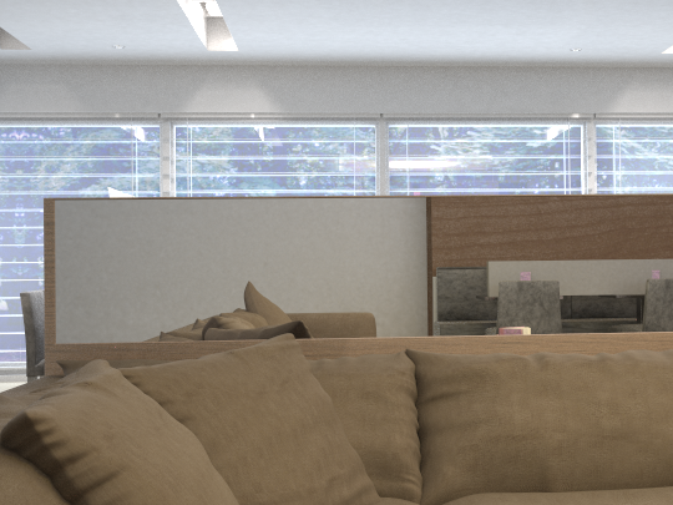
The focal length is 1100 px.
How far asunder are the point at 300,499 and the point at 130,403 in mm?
463

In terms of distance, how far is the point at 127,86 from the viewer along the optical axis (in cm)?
900

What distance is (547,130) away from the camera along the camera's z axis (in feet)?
30.0

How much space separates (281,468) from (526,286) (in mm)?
859

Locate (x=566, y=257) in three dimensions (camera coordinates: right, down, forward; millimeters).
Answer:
(529, 12, 2502)

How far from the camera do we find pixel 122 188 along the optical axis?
9.15 m

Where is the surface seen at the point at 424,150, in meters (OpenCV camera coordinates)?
(0.73, -0.85, 9.14)

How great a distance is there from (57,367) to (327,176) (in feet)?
22.1

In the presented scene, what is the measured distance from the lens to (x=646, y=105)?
353 inches

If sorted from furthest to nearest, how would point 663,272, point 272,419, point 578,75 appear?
1. point 578,75
2. point 663,272
3. point 272,419

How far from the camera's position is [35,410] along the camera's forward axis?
128 cm

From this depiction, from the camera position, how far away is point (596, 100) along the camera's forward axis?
8.98 m

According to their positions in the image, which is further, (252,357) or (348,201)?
(348,201)

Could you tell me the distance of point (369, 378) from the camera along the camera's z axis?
7.31ft

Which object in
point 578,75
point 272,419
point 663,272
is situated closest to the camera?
point 272,419

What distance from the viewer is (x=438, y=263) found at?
250 cm

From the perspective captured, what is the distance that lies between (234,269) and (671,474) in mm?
1042

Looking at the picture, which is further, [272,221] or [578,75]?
[578,75]

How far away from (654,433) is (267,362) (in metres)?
0.78

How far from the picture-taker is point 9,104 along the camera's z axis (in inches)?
354

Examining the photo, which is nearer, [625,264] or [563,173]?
[625,264]

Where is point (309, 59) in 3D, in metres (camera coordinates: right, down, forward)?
(-0.20, -1.52, 8.72)

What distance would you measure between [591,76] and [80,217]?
23.4 ft
